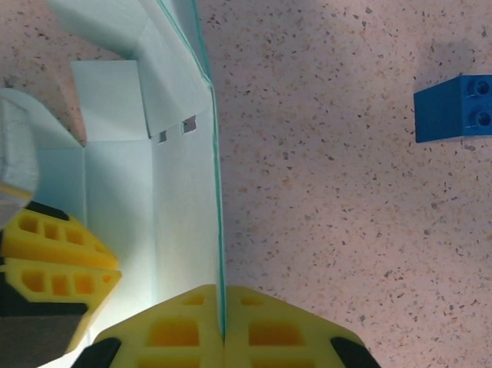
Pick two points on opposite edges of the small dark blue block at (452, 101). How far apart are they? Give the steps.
True size ≈ 3.1 cm
Edge pixels: (450, 80), (457, 136)
Size in the image = √((457 − 450)² + (136 − 80)²) = 56 px
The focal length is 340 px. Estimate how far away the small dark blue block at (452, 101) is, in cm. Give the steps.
Distance = focal length × true size / size in the image = 340 × 3.1 / 56 = 18.8 cm
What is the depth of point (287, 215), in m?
0.204
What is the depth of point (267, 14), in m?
0.203
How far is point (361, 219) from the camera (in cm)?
20.7
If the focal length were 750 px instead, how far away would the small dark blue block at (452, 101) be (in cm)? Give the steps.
Distance = focal length × true size / size in the image = 750 × 3.1 / 56 = 41.5 cm
